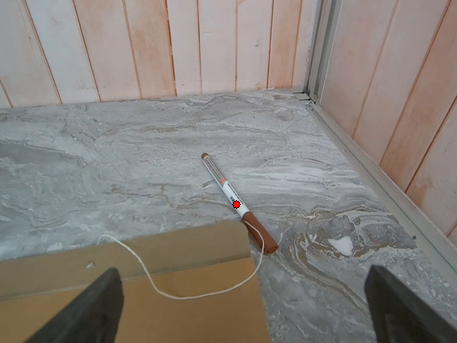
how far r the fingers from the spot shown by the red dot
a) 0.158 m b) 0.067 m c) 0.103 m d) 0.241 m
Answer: a
